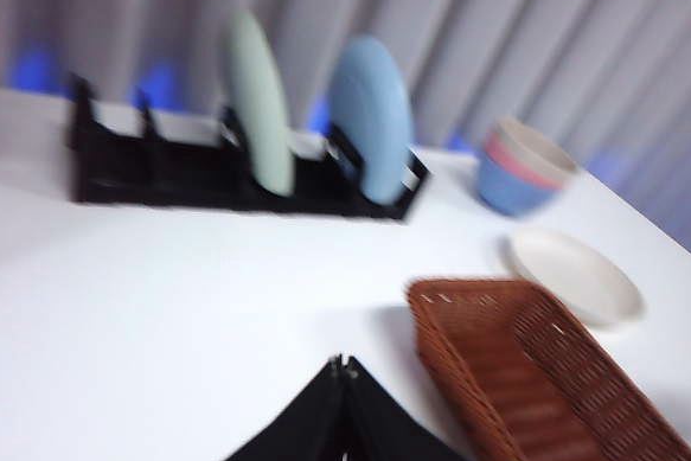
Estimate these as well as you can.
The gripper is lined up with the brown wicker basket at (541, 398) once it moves 18.8 cm right and 22.6 cm down.
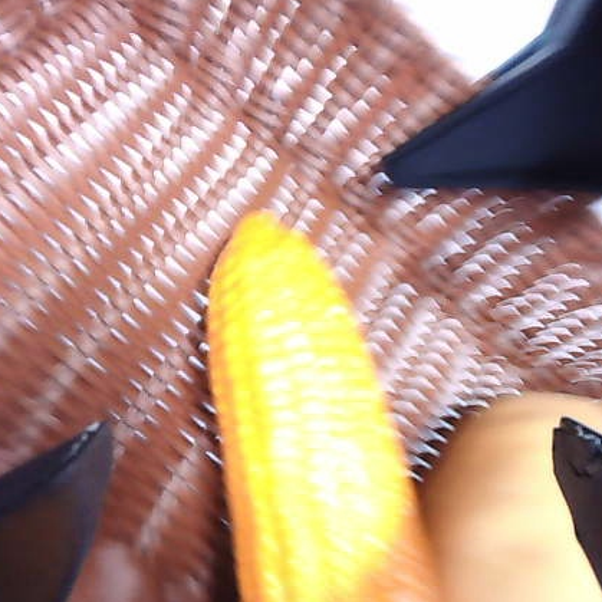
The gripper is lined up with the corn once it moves 0.1 cm left and 5.1 cm down.
